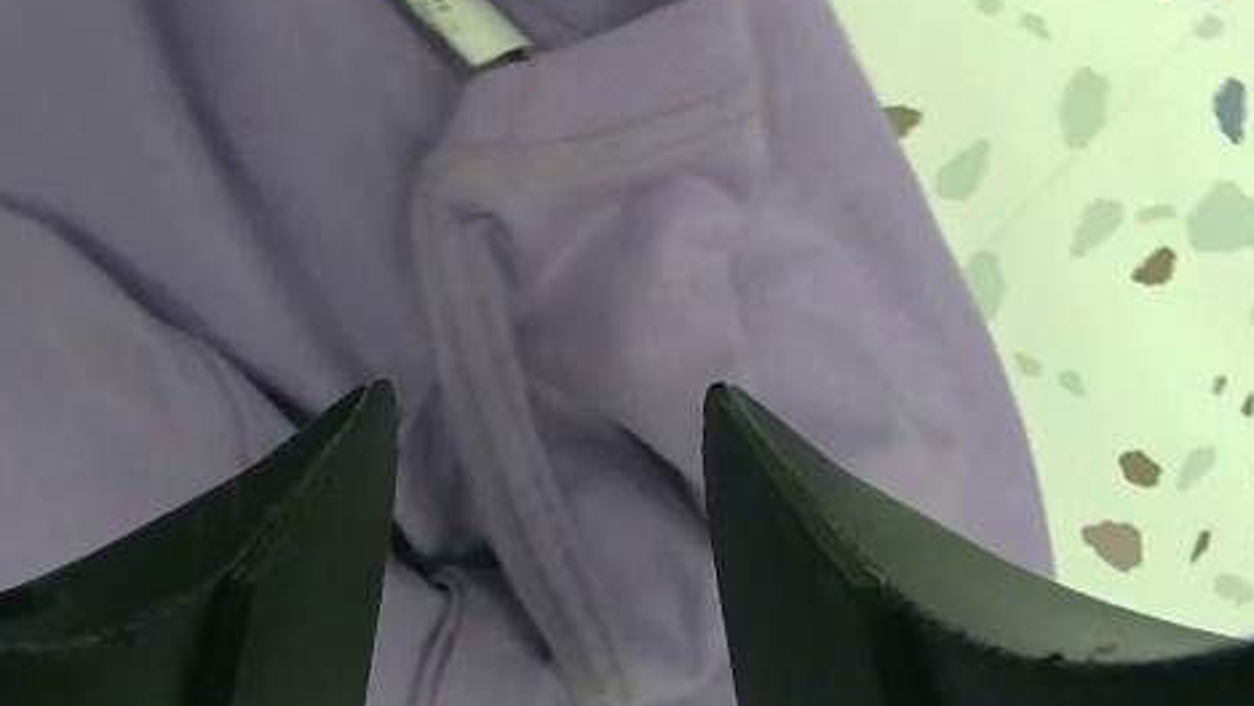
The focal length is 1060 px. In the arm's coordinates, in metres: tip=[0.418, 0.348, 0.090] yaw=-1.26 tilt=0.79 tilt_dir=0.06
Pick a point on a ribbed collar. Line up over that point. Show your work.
Ribbed collar: pixel (495, 343)
Where the gripper would land: (492, 351)
Offset right in the picture ≈ 0.001 m
Offset up in the picture ≈ 0.002 m
Picture right, in the arm's axes = (cos(yaw), sin(yaw)) = (cos(-1.26), sin(-1.26)) = (0.306, -0.952)
Picture up, in the arm's axes = (-sin(yaw), cos(yaw)) = (0.952, 0.306)
Move = offset right × picture right + offset up × picture up = 0.001 × (0.306, -0.952) + 0.002 × (0.952, 0.306) = (0.002, 0.000) m
Goal = tip + move = (0.418, 0.348) + (0.002, 0.000) = (0.420, 0.348) m
Distance to move = √(0.002² + 0.000²) = 0.002 m
Lined up before the move (within 0.02 m)? 0.002 < 0.02, so yes
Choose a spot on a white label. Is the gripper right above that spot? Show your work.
White label: pixel (450, 4)
Where the gripper would land: (492, 351)
Offset right in the picture ≈ -0.005 m
Offset up in the picture ≈ 0.064 m
Picture right, in the arm's axes = (cos(yaw), sin(yaw)) = (cos(-1.26), sin(-1.26)) = (0.306, -0.952)
Picture up, in the arm's axes = (-sin(yaw), cos(yaw)) = (0.952, 0.306)
Move = offset right × picture right + offset up × picture up = -0.005 × (0.306, -0.952) + 0.064 × (0.952, 0.306) = (0.059, 0.024) m
Goal = tip + move = (0.418, 0.348) + (0.059, 0.024) = (0.477, 0.372) m
Distance to move = √(0.059² + 0.024²) = 0.064 m
Lined up (within 0.02 m)? 0.064 ≥ 0.02, so no
